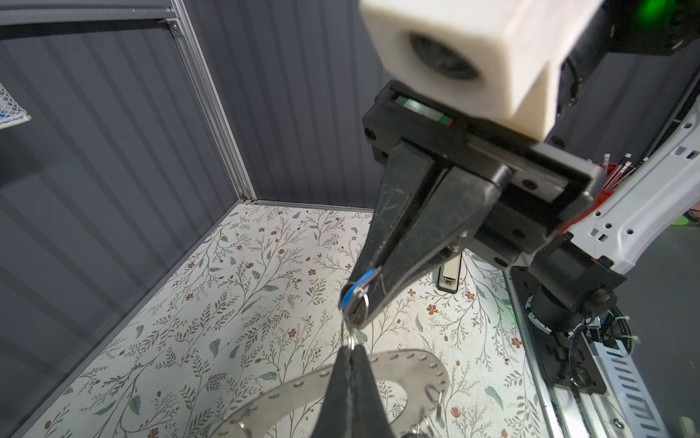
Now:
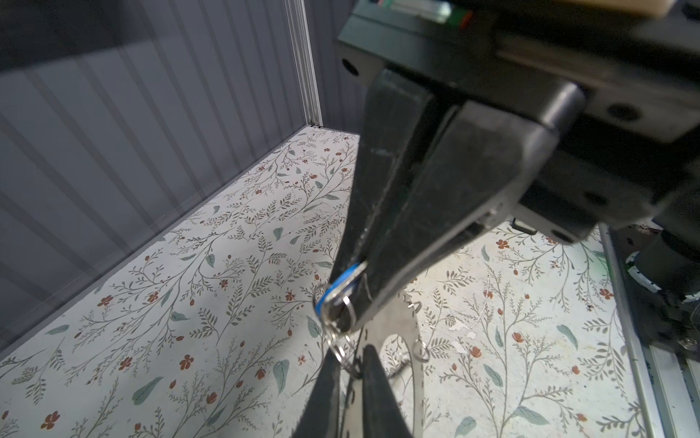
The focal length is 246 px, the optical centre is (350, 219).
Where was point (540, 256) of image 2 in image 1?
[463, 315]
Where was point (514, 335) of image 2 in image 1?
[452, 410]
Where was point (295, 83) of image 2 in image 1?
[220, 164]
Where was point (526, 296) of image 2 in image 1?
[457, 362]
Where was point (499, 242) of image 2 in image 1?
[429, 308]
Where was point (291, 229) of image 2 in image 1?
[230, 338]
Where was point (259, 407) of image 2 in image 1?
out of view
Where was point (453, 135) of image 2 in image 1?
moved
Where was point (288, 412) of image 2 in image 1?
out of view
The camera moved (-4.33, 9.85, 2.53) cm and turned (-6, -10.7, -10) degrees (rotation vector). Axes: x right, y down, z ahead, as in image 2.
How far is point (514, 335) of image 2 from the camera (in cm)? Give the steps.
In image 1: (452, 410)
Lens distortion: small, but non-square pixels can throw off triangulation
Depth by eye ≈ 30.0 cm
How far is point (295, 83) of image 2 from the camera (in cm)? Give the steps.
In image 1: (220, 164)
Lens distortion: small, but non-square pixels can throw off triangulation
Depth by eye ≈ 73.2 cm
